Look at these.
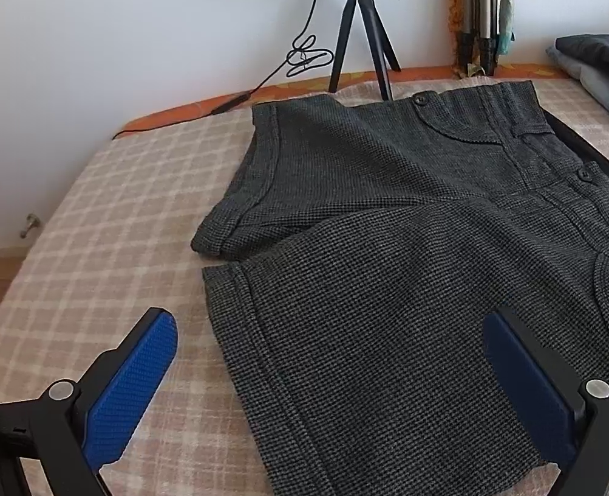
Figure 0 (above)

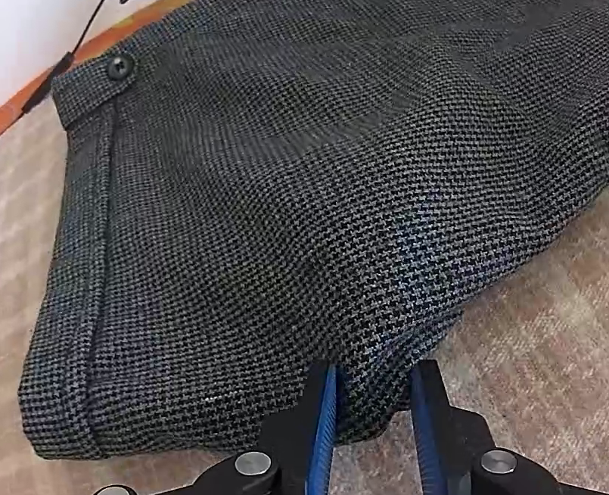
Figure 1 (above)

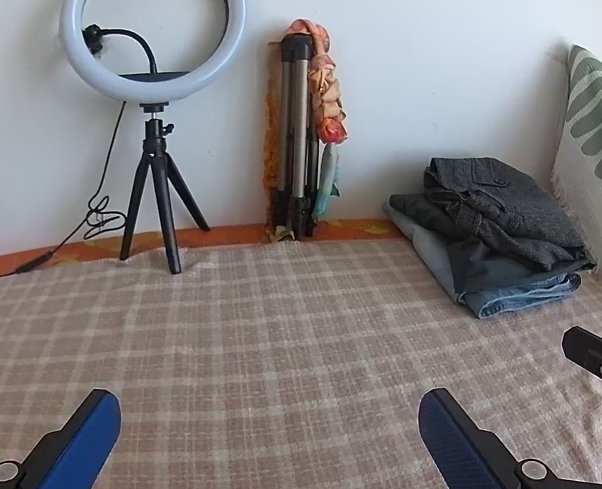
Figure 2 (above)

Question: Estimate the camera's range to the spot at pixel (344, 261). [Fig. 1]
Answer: 0.136 metres

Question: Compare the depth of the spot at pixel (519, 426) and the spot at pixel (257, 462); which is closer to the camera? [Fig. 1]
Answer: The spot at pixel (257, 462)

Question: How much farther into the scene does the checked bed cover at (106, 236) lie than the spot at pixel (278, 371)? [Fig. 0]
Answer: 0.166 metres

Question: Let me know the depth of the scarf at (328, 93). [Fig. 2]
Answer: 0.474 metres

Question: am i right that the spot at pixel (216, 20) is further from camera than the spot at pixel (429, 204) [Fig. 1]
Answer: Yep

